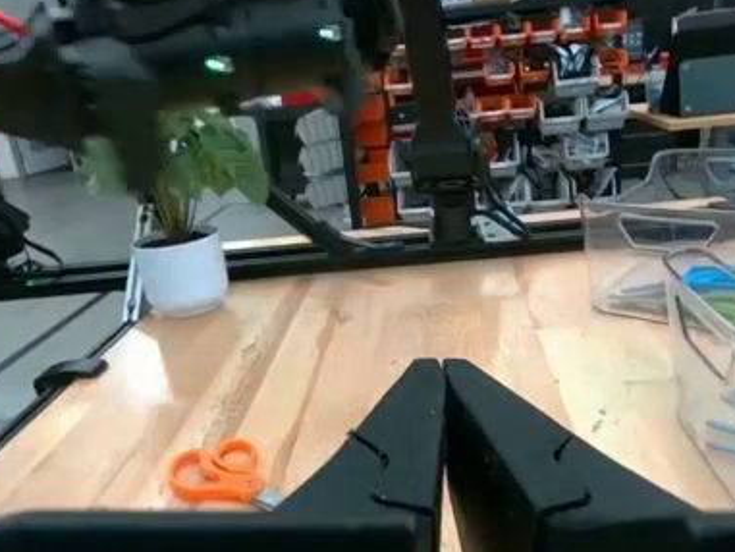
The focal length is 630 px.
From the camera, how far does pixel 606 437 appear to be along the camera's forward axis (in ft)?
1.299

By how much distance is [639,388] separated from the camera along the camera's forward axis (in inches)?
17.53

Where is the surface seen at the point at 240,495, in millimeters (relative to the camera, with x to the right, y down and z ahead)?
(-78, 134, 383)

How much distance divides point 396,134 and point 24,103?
264.0cm

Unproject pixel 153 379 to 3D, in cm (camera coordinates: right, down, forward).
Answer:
(-19.2, 9.2, 56.4)

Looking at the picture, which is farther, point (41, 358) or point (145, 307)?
point (41, 358)

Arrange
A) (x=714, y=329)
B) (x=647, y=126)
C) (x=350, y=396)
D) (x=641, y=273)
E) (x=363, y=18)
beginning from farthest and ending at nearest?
(x=647, y=126) > (x=641, y=273) > (x=350, y=396) > (x=363, y=18) > (x=714, y=329)

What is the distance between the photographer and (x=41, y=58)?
0.271 meters

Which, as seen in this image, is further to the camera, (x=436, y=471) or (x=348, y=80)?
(x=348, y=80)

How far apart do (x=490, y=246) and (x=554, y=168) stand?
5.835ft

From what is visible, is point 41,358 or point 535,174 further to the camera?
point 41,358

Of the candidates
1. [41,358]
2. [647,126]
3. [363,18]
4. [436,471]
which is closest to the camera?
[436,471]

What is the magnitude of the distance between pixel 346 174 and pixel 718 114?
159.0 centimetres

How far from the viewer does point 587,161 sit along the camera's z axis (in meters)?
2.299

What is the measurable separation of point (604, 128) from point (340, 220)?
1.367 meters

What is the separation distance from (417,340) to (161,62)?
1.144 feet

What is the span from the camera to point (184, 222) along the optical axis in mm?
693

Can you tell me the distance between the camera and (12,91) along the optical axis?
27.9cm

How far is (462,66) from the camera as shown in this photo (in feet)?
7.733

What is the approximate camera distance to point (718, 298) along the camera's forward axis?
1.712ft

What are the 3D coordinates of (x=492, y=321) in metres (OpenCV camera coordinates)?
(0.119, 0.043, 0.591)

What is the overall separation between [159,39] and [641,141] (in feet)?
7.842

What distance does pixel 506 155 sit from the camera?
7.732 ft
